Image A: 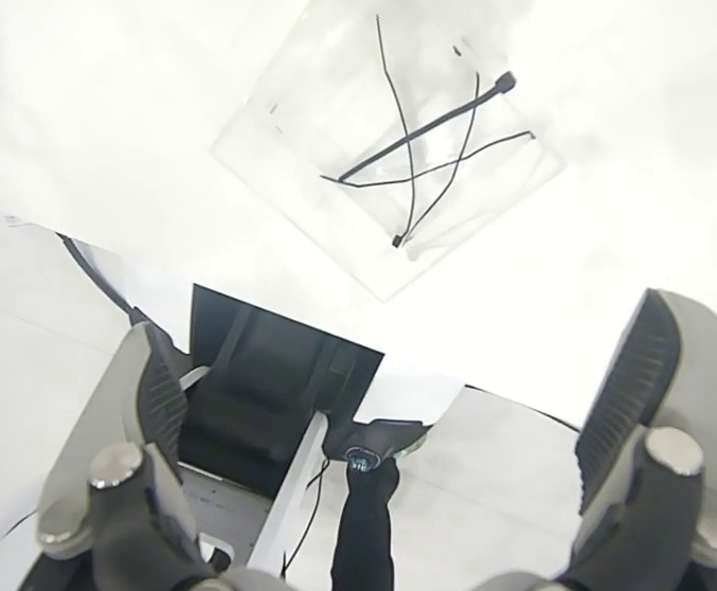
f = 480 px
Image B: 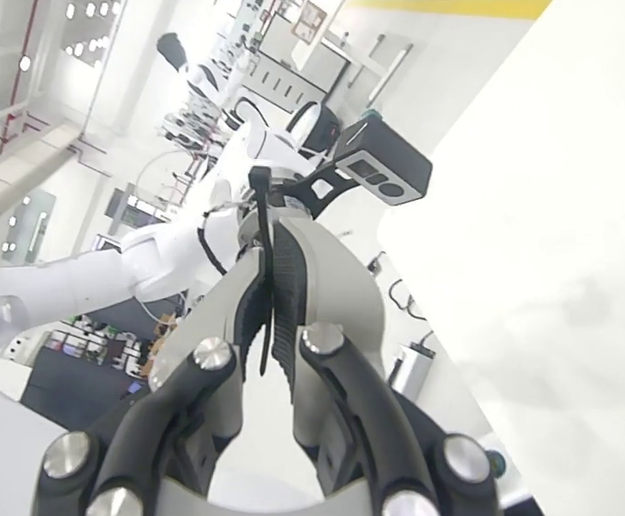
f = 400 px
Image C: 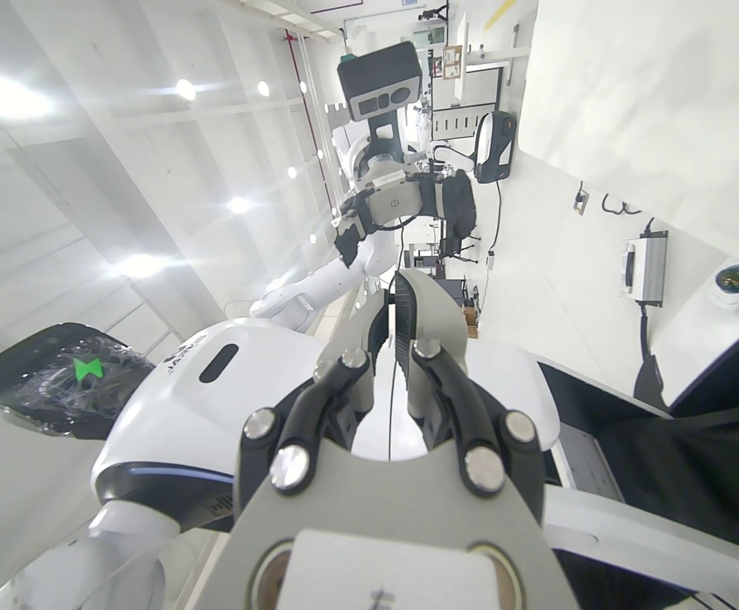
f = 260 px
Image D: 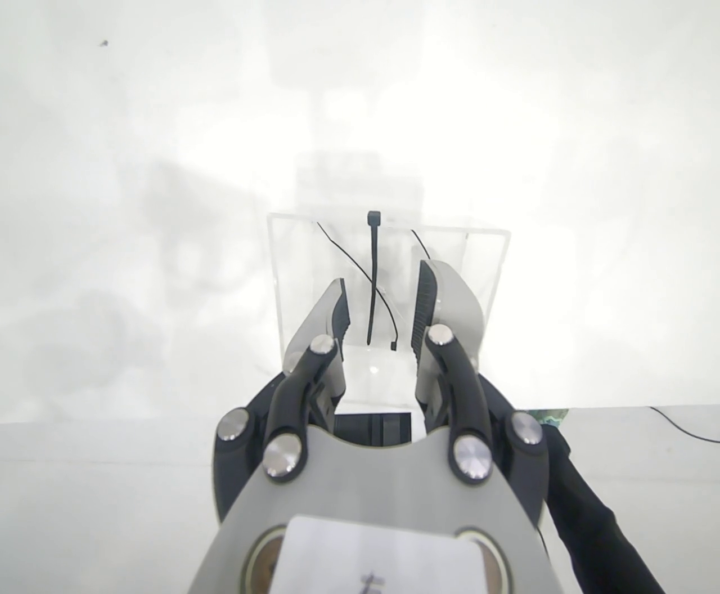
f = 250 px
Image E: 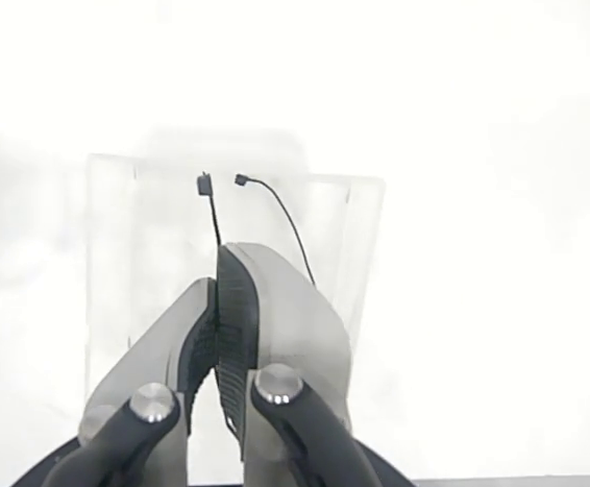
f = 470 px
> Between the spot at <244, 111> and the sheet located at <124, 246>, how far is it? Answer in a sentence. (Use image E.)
The actual distance between the sheet located at <124, 246> and the spot at <244, 111> is close to 75 millimetres.
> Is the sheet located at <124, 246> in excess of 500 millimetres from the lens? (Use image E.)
no
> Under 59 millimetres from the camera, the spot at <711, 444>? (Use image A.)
no
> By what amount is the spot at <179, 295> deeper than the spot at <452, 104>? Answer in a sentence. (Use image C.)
The range offset of the spot at <179, 295> beyond the spot at <452, 104> is 896 millimetres.
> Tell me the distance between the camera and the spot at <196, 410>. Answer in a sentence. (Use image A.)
The distance between the lens and the spot at <196, 410> is 695 millimetres.
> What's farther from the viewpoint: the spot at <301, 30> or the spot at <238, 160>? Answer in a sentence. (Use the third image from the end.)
Looking at the spot at <301, 30> and the spot at <238, 160>, the one further back is the spot at <301, 30>.
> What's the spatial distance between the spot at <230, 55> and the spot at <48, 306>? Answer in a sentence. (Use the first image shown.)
Measured point to point, the spot at <230, 55> and the spot at <48, 306> are 1546 millimetres apart.
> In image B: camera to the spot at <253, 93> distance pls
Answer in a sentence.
The spot at <253, 93> appears at a camera distance of 3698 millimetres.
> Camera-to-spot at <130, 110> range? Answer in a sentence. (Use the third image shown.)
The range from the camera to the spot at <130, 110> is 3413 millimetres.
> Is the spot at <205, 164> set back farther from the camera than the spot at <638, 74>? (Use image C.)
yes
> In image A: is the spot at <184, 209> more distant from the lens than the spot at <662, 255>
yes
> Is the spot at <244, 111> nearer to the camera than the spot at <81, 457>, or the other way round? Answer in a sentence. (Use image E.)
Weighing the spot at <81, 457> against the spot at <244, 111> for camera distance, the nearer is the spot at <81, 457>.
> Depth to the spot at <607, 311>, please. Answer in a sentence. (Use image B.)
In camera coordinates, the spot at <607, 311> has a depth of 406 millimetres.
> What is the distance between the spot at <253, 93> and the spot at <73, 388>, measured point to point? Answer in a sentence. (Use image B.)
From the spot at <253, 93> to the spot at <73, 388> it is 4079 millimetres.
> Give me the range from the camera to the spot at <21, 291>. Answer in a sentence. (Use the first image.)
The estimated depth of the spot at <21, 291> from the camera is 1458 millimetres.
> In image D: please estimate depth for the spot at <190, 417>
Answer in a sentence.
The distance from the camera to the spot at <190, 417> is 203 millimetres.
